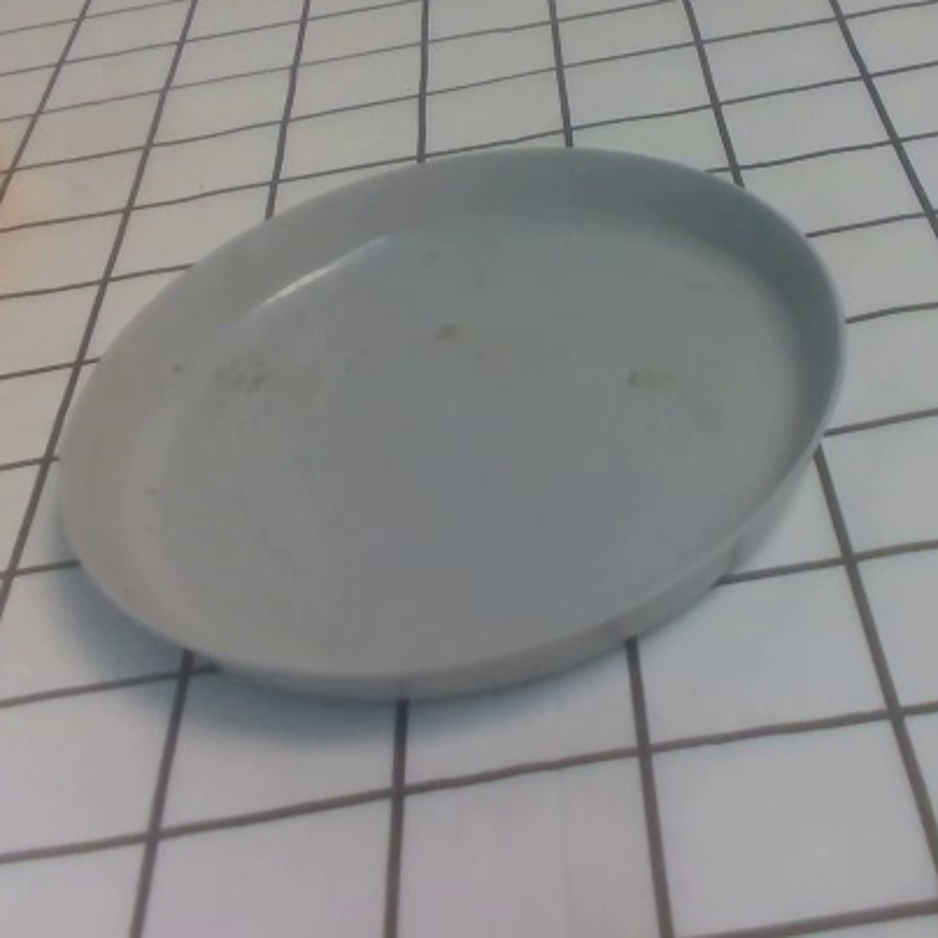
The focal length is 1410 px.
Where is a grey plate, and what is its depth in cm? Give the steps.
Pixel: (462, 420)
Opposite edges: (64, 504), (842, 348)
Size in pixels = sqrt((842 - 64)^2 + (504 - 348)^2) = 793 px
True size ≈ 19.4 cm
Distance from the camera = focal length * true size / size in pixels = 1410 * 19.4 / 793 = 34.5 cm
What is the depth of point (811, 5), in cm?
52.3
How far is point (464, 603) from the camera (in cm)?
32.0
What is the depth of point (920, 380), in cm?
35.6
